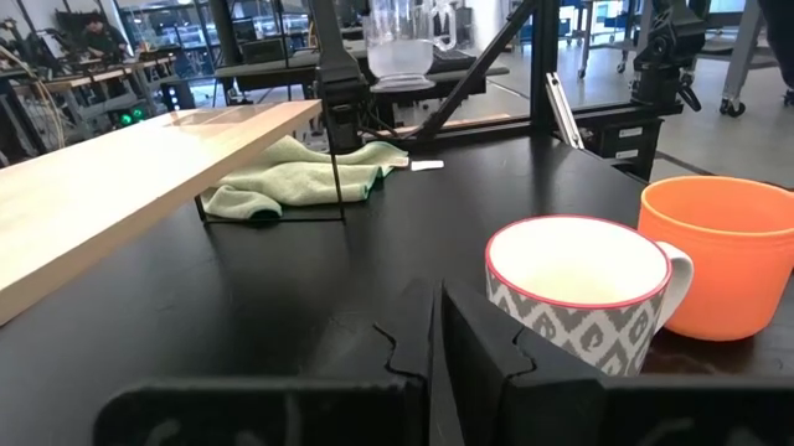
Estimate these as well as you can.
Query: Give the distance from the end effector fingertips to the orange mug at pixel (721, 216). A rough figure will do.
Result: 28 centimeters.
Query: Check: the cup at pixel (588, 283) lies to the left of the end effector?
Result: No.
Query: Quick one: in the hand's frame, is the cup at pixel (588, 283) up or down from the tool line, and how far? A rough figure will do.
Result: Down: 3 centimeters.
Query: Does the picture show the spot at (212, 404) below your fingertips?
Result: Yes.
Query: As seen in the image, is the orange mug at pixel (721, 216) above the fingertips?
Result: Yes.
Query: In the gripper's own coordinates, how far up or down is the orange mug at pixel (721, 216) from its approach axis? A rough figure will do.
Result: Down: 3 centimeters.
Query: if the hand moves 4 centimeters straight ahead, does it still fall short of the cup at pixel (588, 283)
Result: Yes.
